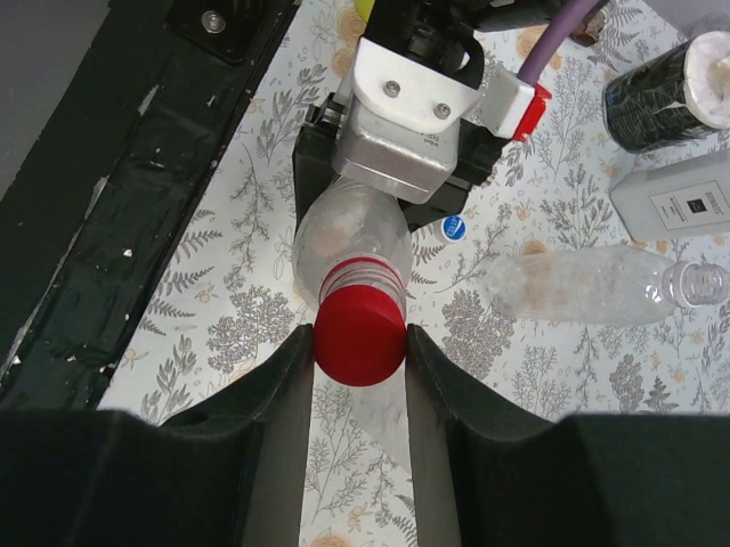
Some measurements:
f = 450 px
Compute the distance from the fingertips to the blue cap at (455,226). (Unit: centimetres) Number only.
31.8
How long is a straight line from the fingertips to the red cap at (362,335)? (Unit: centimetres) Number only.
0.7
